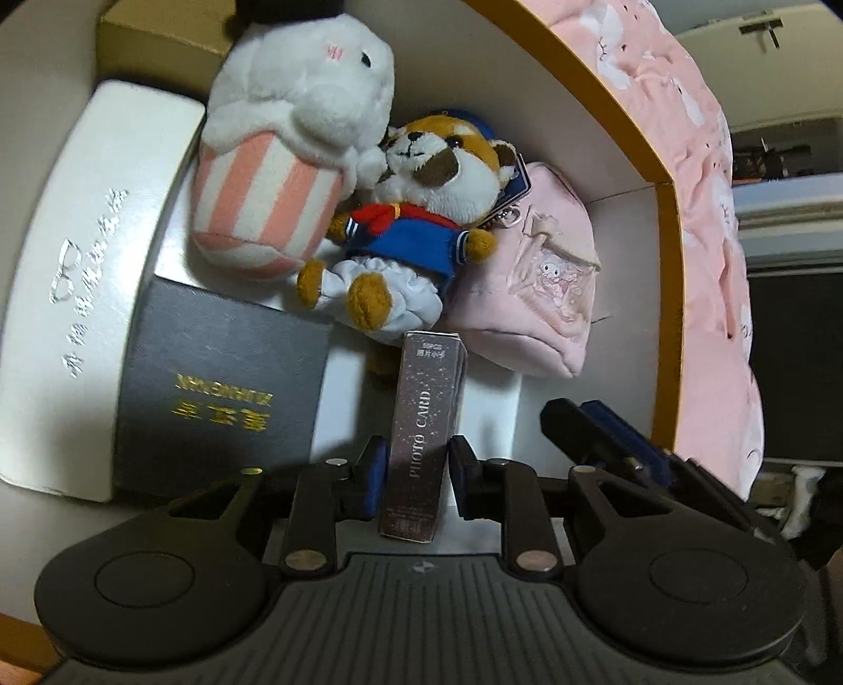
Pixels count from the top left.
After turning the picture upside down, would the dark book end up nearer the top edge than the striped plush near column 285, row 158?
Answer: Yes.
After a left-right flip of the image, is the dark book to the right or left of the fox plush near column 422, row 211?
Answer: Right.
Would you be wrong to say the striped plush near column 285, row 158 is in neither the centre nor the left of the picture?
Answer: Yes.
For someone behind the camera facing the same way, is the dark book on their left-hand side?
Answer: Yes.
If rows were numbered upward starting from the bottom edge, which of the dark book or the fox plush near column 422, row 211 would be in a higher-numbered row?
Answer: The fox plush.
To crop this photo so the fox plush near column 422, row 211 is cut out but the striped plush near column 285, row 158 stays in, which side should be trimmed: right or left?
Answer: Right.
